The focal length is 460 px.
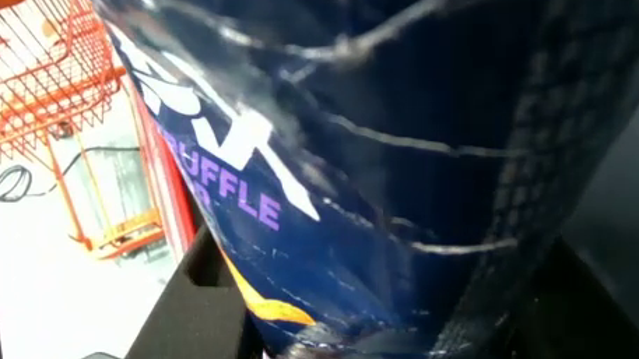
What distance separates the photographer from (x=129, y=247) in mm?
1211

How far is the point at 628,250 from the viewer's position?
18.2 centimetres

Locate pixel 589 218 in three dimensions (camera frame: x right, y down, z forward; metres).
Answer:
(0.117, 0.017, 0.193)

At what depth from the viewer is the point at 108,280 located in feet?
3.903

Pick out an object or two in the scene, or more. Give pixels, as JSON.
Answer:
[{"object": "orange cart", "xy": [45, 94]}, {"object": "can", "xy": [381, 120]}]

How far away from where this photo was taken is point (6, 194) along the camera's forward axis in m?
1.390

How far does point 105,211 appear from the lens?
129.6 cm

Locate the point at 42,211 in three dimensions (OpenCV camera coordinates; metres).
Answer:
(-0.806, 0.093, 1.357)

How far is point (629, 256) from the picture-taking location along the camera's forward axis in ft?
0.594

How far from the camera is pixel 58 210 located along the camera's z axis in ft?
4.418

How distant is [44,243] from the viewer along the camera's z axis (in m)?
1.298
